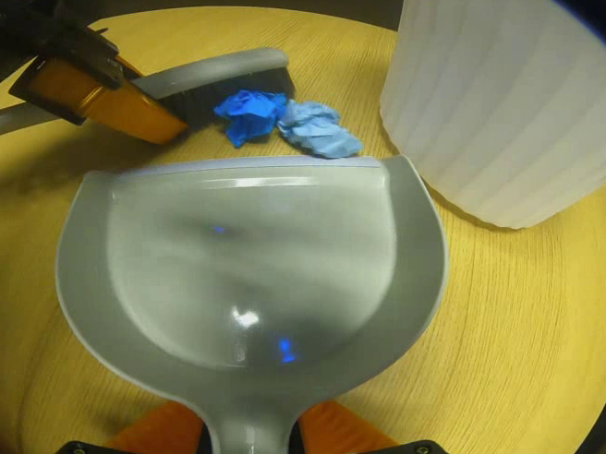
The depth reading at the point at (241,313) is 0.142 m.
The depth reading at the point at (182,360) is 0.124 m.
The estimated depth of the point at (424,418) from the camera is 0.125 m.
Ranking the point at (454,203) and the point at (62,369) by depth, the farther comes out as the point at (454,203).
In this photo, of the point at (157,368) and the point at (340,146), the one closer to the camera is the point at (157,368).
